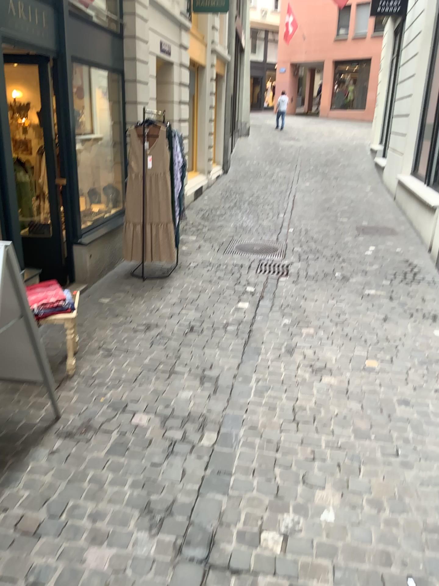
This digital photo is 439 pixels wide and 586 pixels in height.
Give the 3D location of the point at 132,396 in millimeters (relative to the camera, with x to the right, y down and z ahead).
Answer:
(-531, 675, 3004)

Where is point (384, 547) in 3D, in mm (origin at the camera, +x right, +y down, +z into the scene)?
(661, 1040, 1944)

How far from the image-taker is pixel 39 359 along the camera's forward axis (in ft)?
8.28

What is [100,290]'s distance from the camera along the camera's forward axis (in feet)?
15.9

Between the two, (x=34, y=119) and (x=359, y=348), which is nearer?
(x=359, y=348)

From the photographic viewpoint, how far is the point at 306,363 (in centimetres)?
350

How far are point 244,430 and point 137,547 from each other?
3.03 ft

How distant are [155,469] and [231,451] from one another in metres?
0.40

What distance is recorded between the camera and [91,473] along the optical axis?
231 cm

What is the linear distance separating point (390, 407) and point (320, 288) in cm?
202

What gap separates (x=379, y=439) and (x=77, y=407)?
1712 millimetres

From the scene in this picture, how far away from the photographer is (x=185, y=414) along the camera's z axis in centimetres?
282

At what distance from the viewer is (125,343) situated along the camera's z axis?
3.72 meters

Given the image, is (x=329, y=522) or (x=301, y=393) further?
(x=301, y=393)

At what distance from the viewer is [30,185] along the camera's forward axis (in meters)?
3.97

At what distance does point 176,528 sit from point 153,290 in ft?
9.69

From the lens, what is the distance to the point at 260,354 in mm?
3613

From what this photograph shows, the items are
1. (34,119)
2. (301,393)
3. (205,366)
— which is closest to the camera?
(301,393)

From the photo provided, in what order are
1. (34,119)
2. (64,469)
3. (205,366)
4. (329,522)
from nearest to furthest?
(329,522) < (64,469) < (205,366) < (34,119)

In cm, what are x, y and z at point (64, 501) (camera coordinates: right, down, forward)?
(-68, 94, 214)

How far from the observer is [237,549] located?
1.91 metres

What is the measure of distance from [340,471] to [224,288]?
8.60ft
